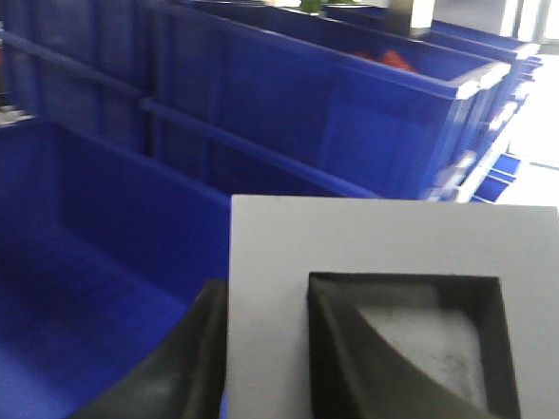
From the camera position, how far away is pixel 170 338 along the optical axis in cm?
8.5

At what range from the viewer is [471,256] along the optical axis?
0.13 meters

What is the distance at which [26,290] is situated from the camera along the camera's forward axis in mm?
576

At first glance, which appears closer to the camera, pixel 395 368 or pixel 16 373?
pixel 395 368

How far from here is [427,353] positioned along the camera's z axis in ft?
0.41

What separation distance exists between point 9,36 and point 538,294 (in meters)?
1.14

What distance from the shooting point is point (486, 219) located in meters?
0.13

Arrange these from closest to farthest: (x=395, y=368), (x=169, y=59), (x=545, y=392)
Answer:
(x=395, y=368), (x=545, y=392), (x=169, y=59)

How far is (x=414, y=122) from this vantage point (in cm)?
55.0

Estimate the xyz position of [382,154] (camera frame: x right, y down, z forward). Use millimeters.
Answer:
(129, -69, 589)

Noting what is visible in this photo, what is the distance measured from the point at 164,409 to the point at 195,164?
73.3 centimetres

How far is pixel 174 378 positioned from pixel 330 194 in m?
0.58

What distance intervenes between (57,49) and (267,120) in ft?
1.72

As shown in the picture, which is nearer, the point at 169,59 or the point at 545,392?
the point at 545,392

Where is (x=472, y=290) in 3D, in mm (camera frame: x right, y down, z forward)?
(52, 22, 131)

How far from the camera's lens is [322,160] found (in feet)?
2.10

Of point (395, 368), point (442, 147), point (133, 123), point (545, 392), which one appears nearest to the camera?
point (395, 368)

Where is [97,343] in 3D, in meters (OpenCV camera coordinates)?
(-0.201, 0.148, 0.522)

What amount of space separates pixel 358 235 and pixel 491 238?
0.04 metres

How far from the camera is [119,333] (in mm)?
541

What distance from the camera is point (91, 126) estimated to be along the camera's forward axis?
0.94 meters

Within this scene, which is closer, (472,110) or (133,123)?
(472,110)

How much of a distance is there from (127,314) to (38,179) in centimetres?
24.6
